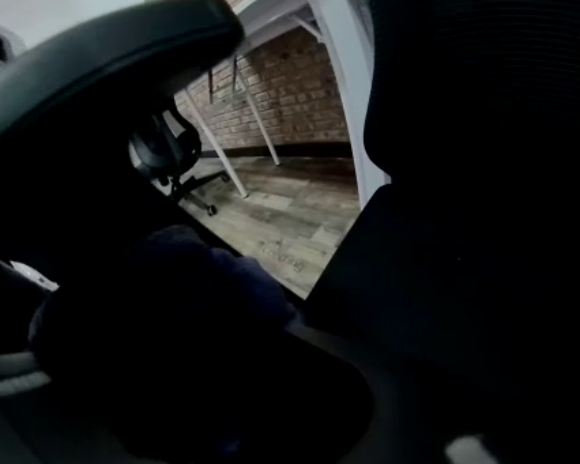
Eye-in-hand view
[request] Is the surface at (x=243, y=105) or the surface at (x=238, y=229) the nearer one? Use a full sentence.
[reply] Looking at the surface at (x=243, y=105) and the surface at (x=238, y=229), the camera sits closer to the surface at (x=238, y=229).
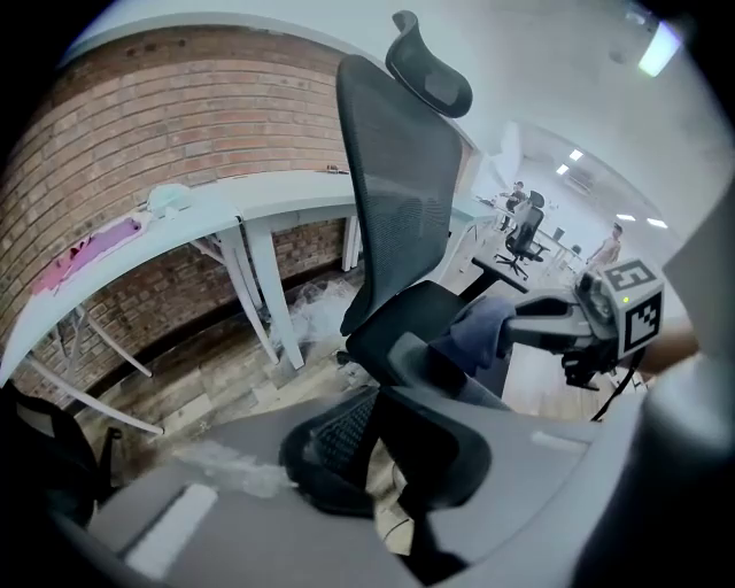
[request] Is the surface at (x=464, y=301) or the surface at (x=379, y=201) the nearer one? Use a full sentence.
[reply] Looking at the surface at (x=464, y=301) and the surface at (x=379, y=201), the camera sits closer to the surface at (x=379, y=201).
